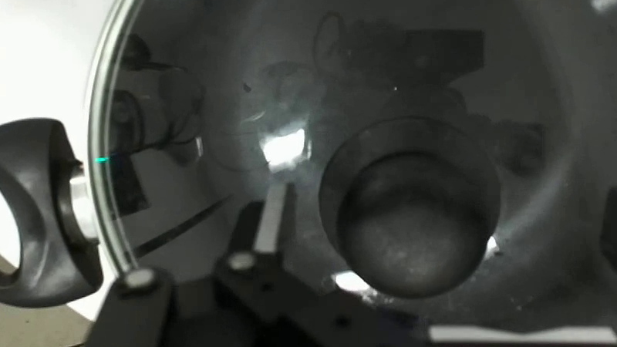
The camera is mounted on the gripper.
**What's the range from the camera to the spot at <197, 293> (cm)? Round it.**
Close to 12 centimeters.

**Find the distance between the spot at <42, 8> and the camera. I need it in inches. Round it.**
The camera is 13 inches from the spot at <42, 8>.

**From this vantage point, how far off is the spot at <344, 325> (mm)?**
I'd say 92 millimeters.

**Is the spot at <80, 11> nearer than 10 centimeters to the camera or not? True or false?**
false

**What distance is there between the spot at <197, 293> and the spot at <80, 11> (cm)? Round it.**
Just about 25 centimeters.

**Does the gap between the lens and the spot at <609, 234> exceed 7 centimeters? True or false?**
true

